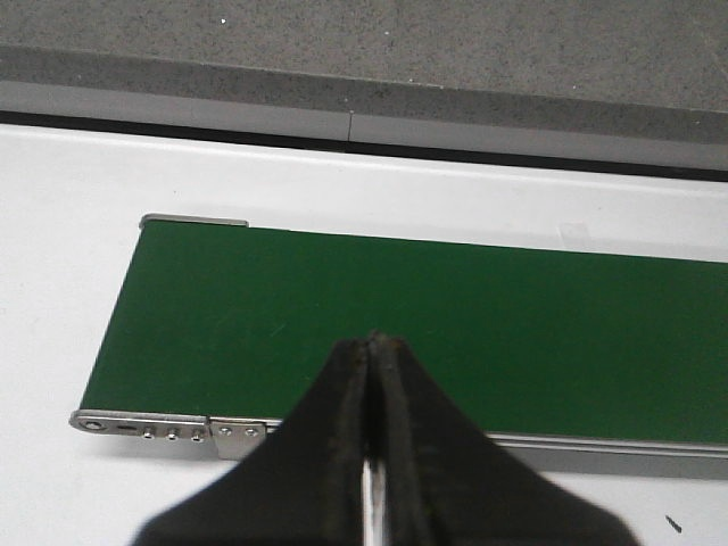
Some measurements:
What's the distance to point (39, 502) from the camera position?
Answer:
0.359m.
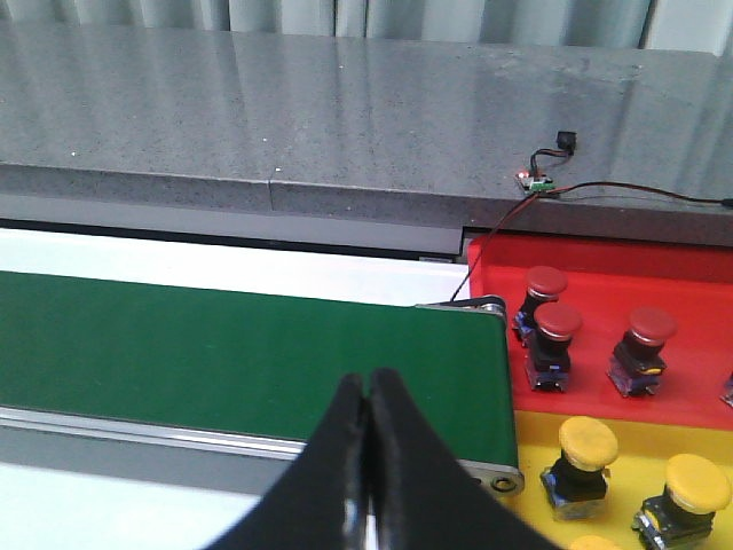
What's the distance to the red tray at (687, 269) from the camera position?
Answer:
0.621m.
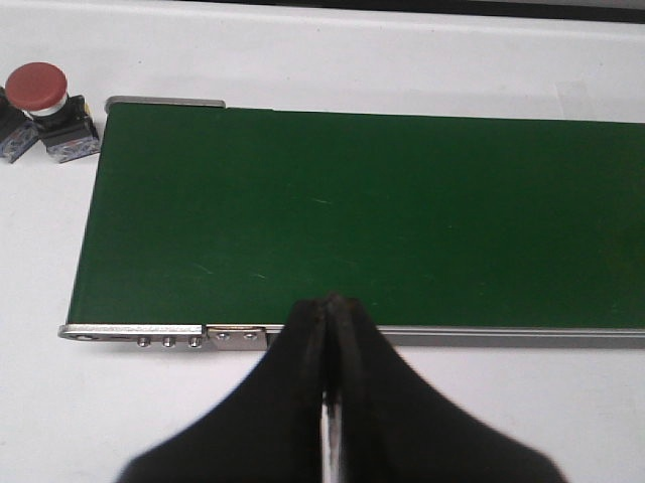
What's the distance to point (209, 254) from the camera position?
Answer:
0.298m.
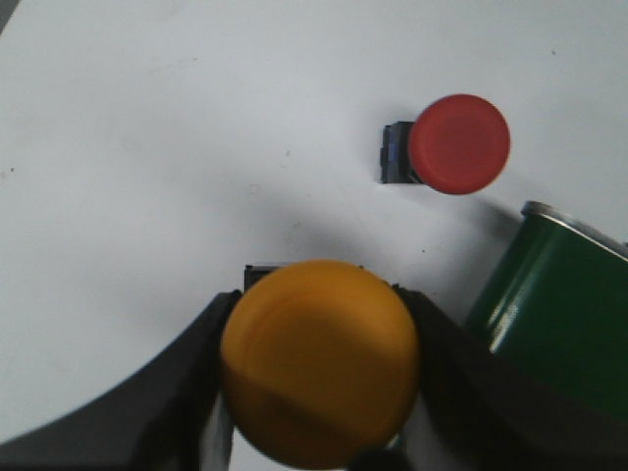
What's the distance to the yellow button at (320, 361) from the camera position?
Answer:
0.094m.
